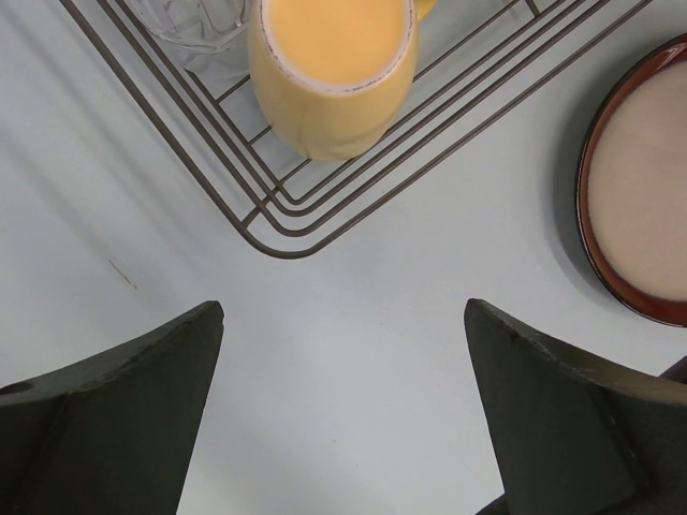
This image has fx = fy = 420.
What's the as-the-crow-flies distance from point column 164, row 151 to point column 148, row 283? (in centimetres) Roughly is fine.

9 cm

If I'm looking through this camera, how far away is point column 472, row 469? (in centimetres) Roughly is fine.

31 cm

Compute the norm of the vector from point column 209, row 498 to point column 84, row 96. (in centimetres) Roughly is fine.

29 cm

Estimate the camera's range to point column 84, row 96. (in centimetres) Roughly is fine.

26 cm

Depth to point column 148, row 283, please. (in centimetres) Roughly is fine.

28 cm

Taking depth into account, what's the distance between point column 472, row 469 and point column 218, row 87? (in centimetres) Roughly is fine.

33 cm

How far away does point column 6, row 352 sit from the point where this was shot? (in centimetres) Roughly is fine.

28 cm

